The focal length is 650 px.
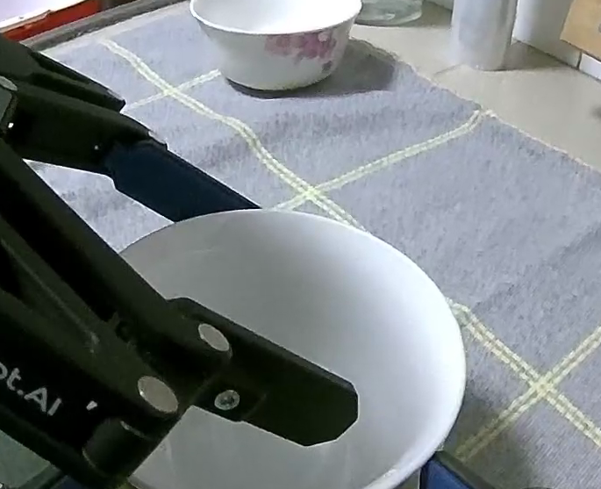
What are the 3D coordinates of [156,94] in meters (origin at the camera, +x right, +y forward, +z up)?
(-0.093, 0.415, 0.100)

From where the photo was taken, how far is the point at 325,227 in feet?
0.65

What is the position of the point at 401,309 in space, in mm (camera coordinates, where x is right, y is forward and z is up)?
(29, 185, -18)

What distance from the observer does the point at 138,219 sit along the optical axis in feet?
1.05

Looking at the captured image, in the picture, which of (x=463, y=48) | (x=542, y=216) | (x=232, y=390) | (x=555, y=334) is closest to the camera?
(x=232, y=390)

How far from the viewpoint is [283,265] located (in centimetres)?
20.0

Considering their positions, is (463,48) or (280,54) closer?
(280,54)

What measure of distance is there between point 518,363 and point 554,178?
14.1 cm

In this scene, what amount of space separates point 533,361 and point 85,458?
0.21 metres

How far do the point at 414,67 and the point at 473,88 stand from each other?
0.05 metres

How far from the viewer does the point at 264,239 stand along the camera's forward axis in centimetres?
19.9

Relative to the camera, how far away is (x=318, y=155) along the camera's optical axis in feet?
1.19

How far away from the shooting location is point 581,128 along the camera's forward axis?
40.2cm

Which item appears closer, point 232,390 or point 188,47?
point 232,390

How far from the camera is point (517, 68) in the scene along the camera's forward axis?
0.46m

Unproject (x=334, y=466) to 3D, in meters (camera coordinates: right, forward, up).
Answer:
(0.010, 0.167, -0.059)

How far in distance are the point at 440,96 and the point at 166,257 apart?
27.0cm

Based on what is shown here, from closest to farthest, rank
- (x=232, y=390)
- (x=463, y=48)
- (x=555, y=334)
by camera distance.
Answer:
(x=232, y=390) → (x=555, y=334) → (x=463, y=48)

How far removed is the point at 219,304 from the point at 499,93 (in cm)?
30.9

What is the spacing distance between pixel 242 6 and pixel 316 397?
369 millimetres

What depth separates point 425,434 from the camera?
14.6cm

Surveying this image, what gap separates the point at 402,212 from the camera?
328 mm

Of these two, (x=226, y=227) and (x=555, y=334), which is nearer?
(x=226, y=227)
